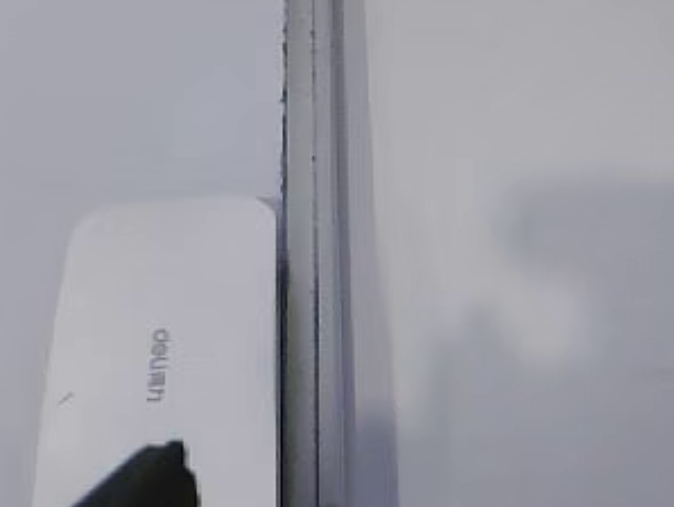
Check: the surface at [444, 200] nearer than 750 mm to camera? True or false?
True

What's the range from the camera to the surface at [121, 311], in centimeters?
Roughly 32.2 cm

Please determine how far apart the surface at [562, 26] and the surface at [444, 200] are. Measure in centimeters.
Roughly 10.1 cm

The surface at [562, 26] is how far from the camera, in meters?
Roughly 0.435 m

